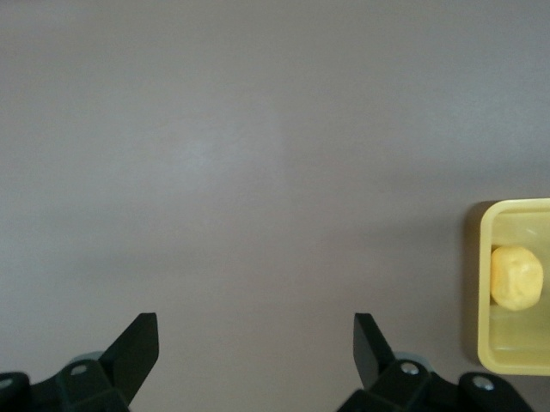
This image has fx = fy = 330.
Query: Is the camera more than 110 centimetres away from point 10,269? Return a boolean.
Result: False
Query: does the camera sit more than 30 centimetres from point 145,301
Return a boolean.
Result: True
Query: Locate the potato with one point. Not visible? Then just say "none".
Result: 517,276
